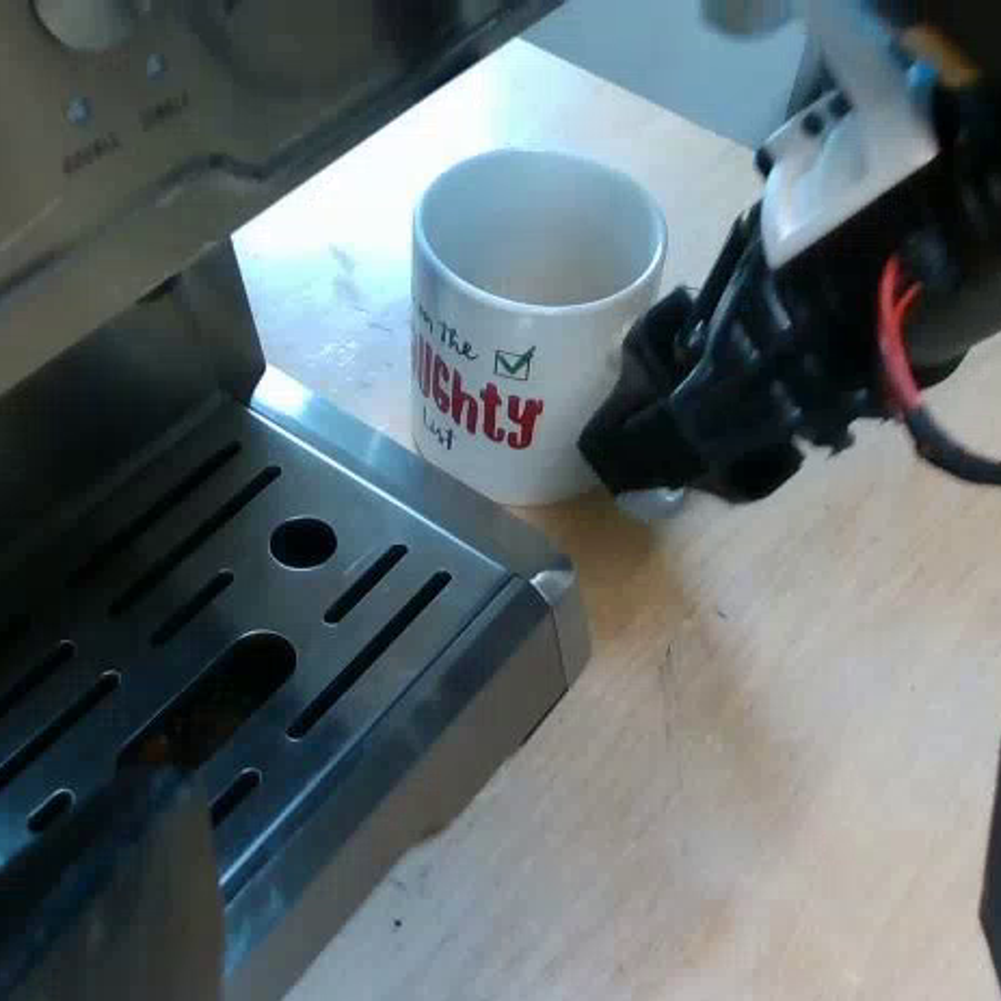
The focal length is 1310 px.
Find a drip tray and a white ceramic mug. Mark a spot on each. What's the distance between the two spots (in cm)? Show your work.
Drip tray: at (292, 617), depth: about 35.9 cm
White ceramic mug: at (537, 243), depth: about 46.1 cm
Difference across the image: about 14.2 cm
Depth difference = 46.1 - 35.9 = 10.2 cm
Straight-line distance = sqrt(difference across the image^2 + depth difference^2) = sqrt(14.2^2 + 10.2^2) = 17.5 cm
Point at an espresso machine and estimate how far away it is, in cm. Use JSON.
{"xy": [195, 649], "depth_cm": 35.0}
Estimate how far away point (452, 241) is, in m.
0.439
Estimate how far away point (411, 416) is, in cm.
48.7
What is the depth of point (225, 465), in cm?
38.9
